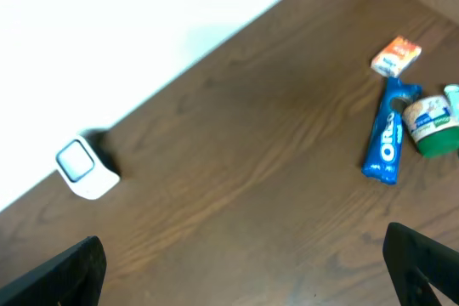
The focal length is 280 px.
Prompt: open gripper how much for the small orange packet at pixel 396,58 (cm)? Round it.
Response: Roughly 5 centimetres.

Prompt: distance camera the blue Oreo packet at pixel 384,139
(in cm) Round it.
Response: Roughly 47 centimetres.

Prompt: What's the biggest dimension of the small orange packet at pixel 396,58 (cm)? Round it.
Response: Roughly 8 centimetres.

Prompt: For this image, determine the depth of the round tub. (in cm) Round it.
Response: Roughly 45 centimetres.

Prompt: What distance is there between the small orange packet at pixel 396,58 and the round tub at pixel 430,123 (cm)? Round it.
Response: Roughly 15 centimetres.

